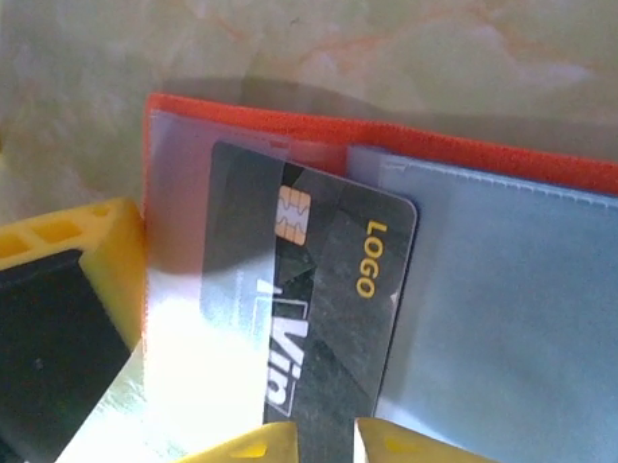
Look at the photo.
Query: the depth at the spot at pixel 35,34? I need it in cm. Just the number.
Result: 17.8
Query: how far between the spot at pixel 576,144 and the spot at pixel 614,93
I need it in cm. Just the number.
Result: 1.0
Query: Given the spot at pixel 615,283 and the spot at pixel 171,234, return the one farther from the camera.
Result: spot at pixel 171,234
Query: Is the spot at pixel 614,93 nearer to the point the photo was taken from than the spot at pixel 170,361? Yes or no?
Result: Yes.
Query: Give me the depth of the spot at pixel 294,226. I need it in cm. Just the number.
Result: 11.6
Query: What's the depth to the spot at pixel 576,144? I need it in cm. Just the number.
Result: 8.7
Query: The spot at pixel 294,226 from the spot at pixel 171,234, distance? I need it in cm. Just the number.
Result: 4.6
